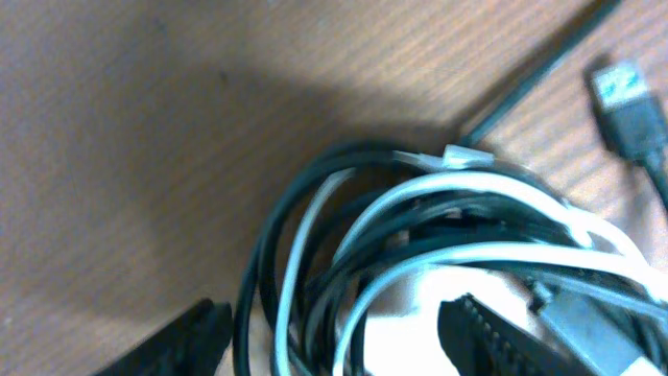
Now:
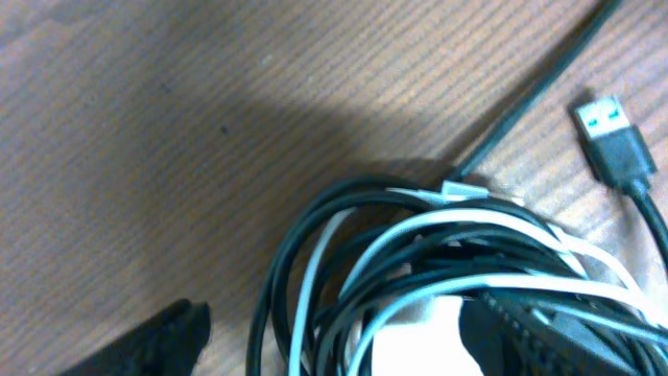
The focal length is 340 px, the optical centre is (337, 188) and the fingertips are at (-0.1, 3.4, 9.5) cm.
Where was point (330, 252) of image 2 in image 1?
[326, 214]
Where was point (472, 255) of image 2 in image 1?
[474, 222]
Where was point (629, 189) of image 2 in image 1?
[643, 160]
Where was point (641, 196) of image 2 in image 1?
[655, 167]
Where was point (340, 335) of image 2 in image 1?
[331, 307]
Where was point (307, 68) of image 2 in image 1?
[316, 12]
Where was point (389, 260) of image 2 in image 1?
[387, 225]
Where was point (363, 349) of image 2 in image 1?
[354, 323]
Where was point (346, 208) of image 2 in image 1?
[343, 169]
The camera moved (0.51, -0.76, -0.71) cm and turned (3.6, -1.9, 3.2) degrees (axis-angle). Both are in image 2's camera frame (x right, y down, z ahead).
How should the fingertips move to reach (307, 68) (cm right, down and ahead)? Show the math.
In image 1: (316, 12)
Lens distortion: small
With the camera's turn undone = (316, 12) rotated by (-3.6, 1.9, -3.2) degrees = (319, 40)
Parallax in y = 40 - 68 = -28 px
Pixels from centre = 40 - 188 = -148 px
Depth = (focal length * move down - pixels from centre * move ahead) / parallax = (340 * (-0.76) - (-148) * (-0.71)) / (-28) = (-258.4 - 105.08) / (-28) = -363.48 / (-28) = 13.0 cm
Right of the camera = (x - centre x) * depth / focal length = (307 - 337) * 13.0 / 340 = -1.1 cm
Down from the camera = (y - centre y) * depth / focal length = (68 - 188) * 13.0 / 340 = -4.6 cm
Offset = (right, down, depth) - fingertips = (-1.1, -4.6, 13.0) - (-0.1, 3.4, 9.5) = (-1.0, -8.0, 3.5) cm
Between the fingers? no
